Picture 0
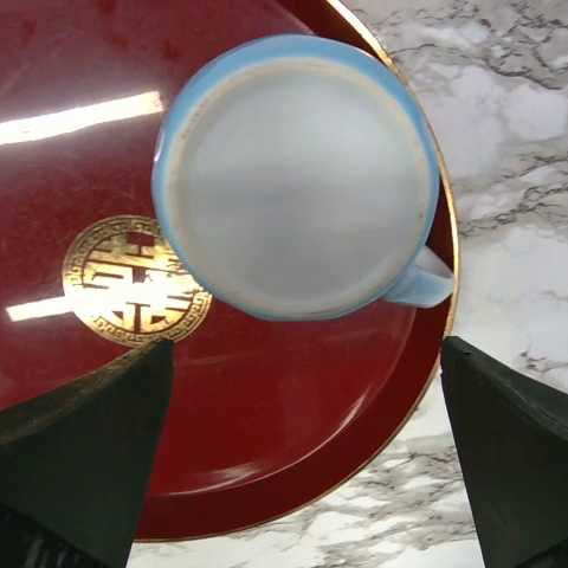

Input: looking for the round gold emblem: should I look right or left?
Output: left
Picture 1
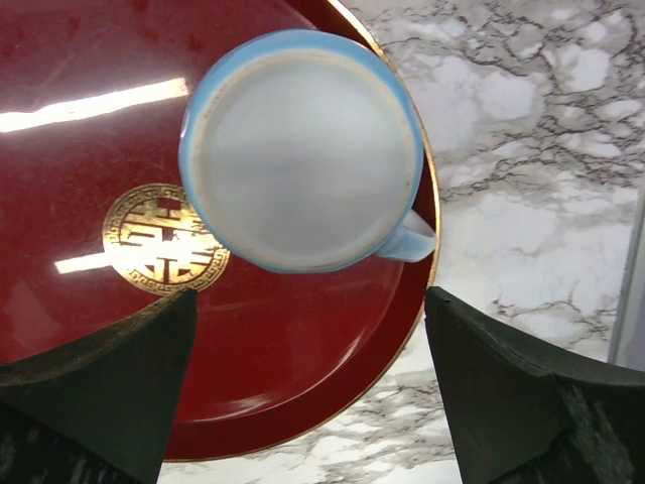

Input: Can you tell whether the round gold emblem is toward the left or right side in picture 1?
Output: left
